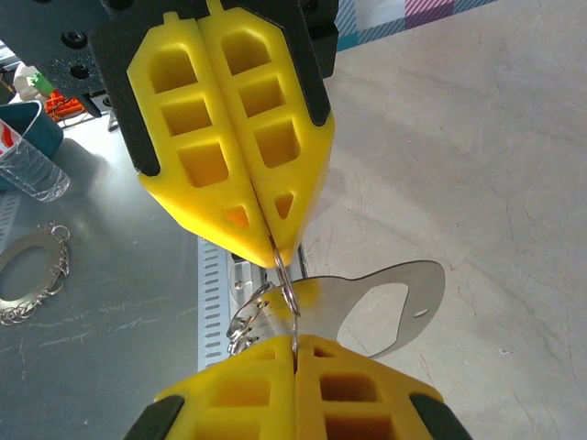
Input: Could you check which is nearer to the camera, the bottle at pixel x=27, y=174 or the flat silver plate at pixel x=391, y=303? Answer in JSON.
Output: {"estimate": "flat silver plate"}
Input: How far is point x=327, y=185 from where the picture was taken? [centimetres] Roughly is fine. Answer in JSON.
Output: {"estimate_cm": 47}
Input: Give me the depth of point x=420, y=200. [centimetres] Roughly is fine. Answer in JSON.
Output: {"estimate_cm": 43}
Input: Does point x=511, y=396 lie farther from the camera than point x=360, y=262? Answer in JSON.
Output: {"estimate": false}
